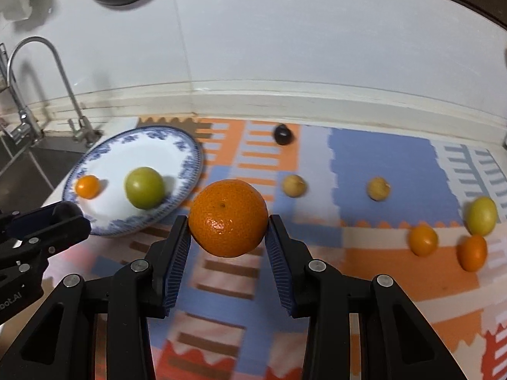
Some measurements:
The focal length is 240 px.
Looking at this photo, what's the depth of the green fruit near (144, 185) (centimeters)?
24.1 cm.
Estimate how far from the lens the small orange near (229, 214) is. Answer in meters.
0.105 m.
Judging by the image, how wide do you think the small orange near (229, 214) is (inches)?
1.5 in.
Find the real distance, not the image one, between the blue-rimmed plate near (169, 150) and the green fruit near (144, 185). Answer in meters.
0.108 m.
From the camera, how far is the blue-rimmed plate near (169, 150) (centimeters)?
34.1 cm.
